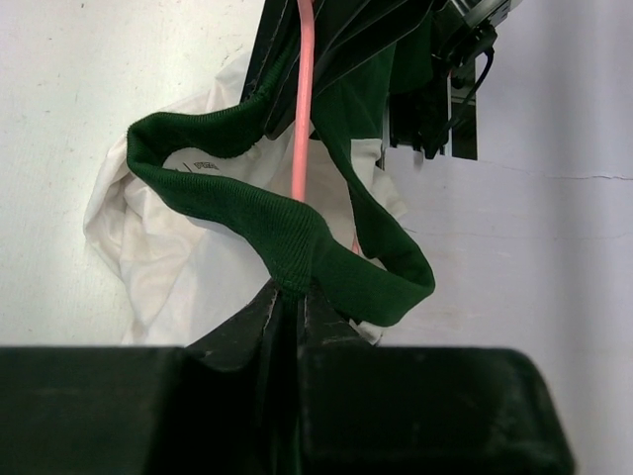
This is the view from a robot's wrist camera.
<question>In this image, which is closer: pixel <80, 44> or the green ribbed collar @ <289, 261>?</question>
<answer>the green ribbed collar @ <289, 261></answer>
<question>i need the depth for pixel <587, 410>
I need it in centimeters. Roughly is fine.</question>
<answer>44 centimeters</answer>
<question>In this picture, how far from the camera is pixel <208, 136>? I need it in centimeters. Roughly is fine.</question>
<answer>14 centimeters</answer>
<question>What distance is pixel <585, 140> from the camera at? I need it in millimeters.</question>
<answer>510 millimeters</answer>
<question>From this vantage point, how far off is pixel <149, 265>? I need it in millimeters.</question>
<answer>364 millimeters</answer>
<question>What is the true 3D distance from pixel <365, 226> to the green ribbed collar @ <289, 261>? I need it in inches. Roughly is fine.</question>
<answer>3 inches</answer>
